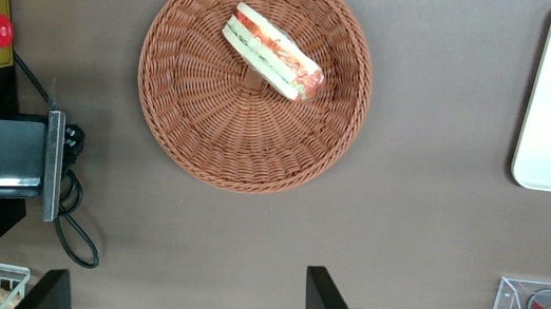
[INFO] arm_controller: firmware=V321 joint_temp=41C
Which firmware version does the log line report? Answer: V321
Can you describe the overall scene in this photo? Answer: A round, reddish-brown woven basket sits on a plain grey surface with a wrapped-looking sandwich inside it. Around the edges are a metal and black device with a black cable, part of a white object, a clear container and a white basket-like container. Dark gripper fingers show at the bottom.
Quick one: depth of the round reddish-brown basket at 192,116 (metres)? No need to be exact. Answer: about 0.57 metres
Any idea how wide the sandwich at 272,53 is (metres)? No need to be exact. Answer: about 0.05 metres
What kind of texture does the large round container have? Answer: A woven wicker texture
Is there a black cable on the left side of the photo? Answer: Yes, there is.
